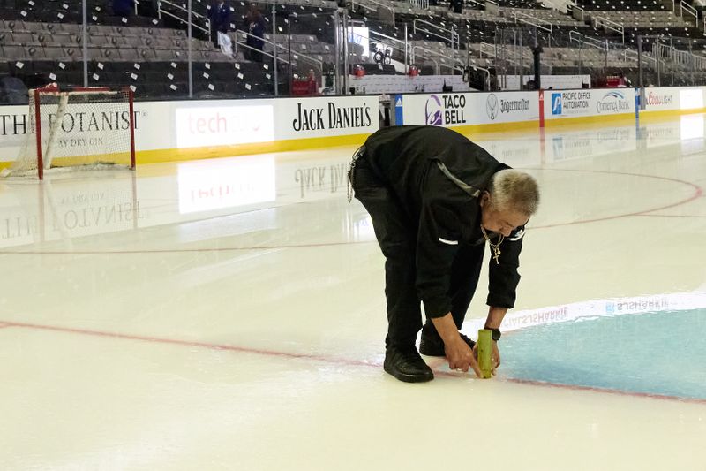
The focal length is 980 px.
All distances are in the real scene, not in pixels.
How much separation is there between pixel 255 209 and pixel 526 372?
5.72m

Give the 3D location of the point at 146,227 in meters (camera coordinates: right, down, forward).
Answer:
(-1.64, -0.06, 7.84)

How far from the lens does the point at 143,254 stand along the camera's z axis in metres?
6.48

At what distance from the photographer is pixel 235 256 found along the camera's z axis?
6.35 meters

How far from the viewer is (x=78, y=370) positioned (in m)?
3.66

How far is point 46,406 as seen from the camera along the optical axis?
3219 mm

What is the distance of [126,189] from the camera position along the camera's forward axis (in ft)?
36.5

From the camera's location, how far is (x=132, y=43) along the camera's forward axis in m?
17.2

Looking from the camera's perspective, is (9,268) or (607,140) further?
(607,140)

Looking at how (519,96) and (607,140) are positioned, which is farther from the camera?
(519,96)

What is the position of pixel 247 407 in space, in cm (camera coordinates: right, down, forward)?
(-34, 55, 316)

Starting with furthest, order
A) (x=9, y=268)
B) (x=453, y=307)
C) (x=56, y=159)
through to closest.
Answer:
(x=56, y=159) > (x=9, y=268) > (x=453, y=307)

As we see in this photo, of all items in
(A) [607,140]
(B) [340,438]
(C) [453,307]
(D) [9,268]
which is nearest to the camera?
(B) [340,438]

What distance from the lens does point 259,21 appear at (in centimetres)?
1716

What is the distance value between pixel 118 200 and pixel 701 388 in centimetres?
773

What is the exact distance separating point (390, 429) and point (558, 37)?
23.7 m

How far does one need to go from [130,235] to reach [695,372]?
4.94 meters

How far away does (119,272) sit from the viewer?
5.83 m

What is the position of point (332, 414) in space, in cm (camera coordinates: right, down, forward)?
(-6, 56, 308)

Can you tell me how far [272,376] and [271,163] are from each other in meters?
11.3

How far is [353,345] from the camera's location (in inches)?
155

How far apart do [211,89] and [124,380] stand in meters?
12.9
